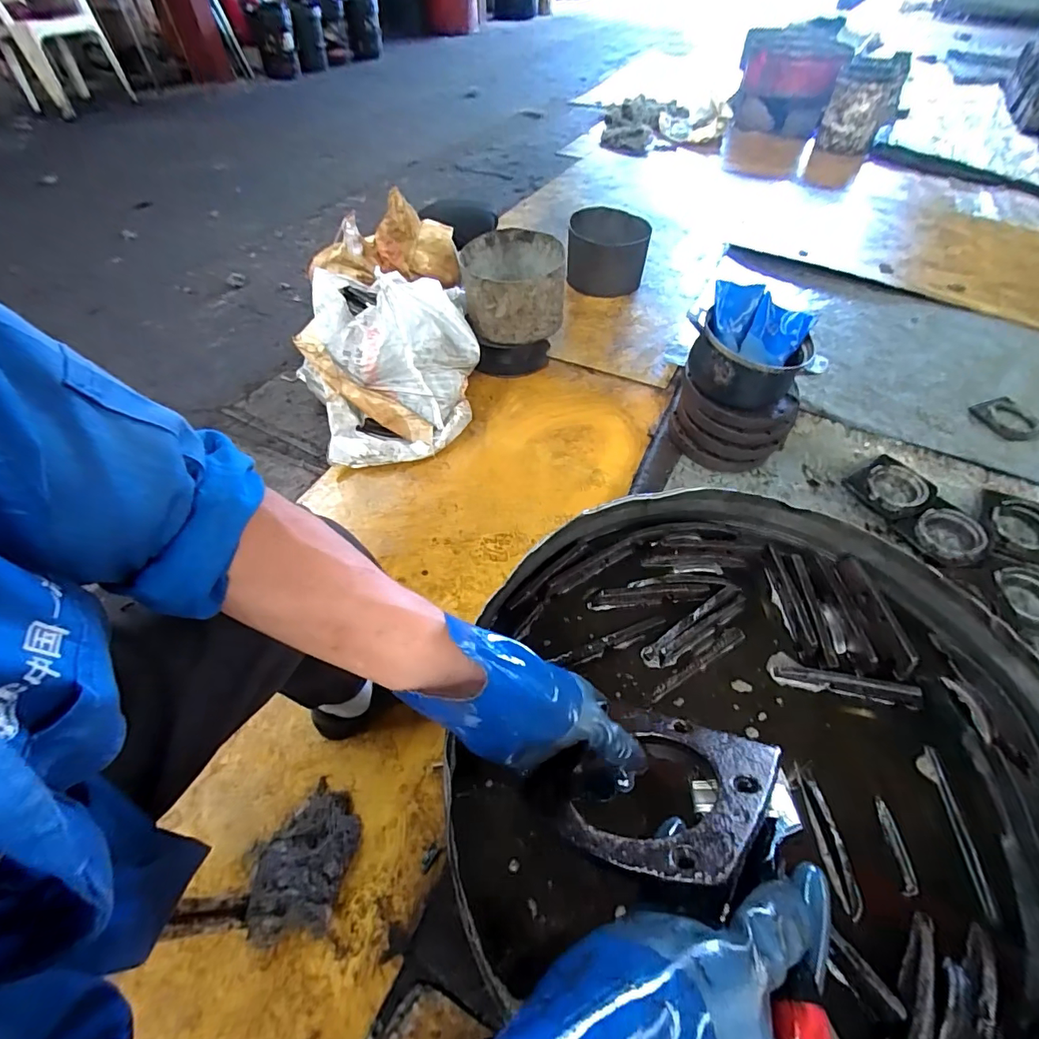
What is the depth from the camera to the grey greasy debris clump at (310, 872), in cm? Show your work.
Edges: (323, 779), (258, 945)
Actual size parallel to the image plane ≈ 25.0 cm
Size in pixels = sqrt((323 - 258)^2 + (945 - 779)^2) = 178 px
Focal length ≈ 490 px
Distance from the camera = focal length * actual size / size in pixels = 490 * 25.0 / 178 = 68.8 cm
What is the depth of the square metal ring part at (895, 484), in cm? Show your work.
Edges: (860, 468), (923, 512)
Actual size parallel to the image plane ≈ 17.3 cm
Size in pixels = sqrt((923 - 860)^2 + (512 - 468)^2) = 77 px
Distance from the camera = focal length * actual size / size in pixels = 490 * 17.3 / 77 = 110.1 cm
